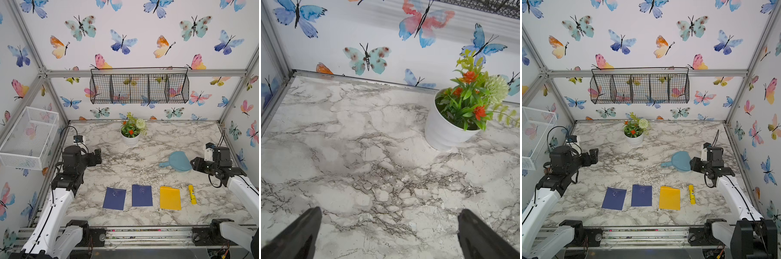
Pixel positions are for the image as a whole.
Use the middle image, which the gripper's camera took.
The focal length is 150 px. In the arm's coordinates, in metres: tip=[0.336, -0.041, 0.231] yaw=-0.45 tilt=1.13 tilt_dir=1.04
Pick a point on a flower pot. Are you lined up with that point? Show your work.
Flower pot: at (447, 129)
Spot straight below the gripper: (367, 238)
Error right in the picture ≈ 0.153 m
Error up in the picture ≈ 0.177 m
Picture right, in the arm's axes = (cos(yaw), sin(yaw)) = (cos(-0.45), sin(-0.45)) = (0.900, -0.435)
Picture up, in the arm's axes = (-sin(yaw), cos(yaw)) = (0.435, 0.900)
Move = error right · picture right + error up · picture up = 0.153 · (0.900, -0.435) + 0.177 · (0.435, 0.900) = (0.215, 0.093) m
New position = tip + move = (0.336, -0.041) + (0.215, 0.093) = (0.551, 0.052) m
Length of the move = √(0.215² + 0.093²) = 0.234 m
Lined up (within 0.02 m)? 0.234 ≥ 0.02, so no
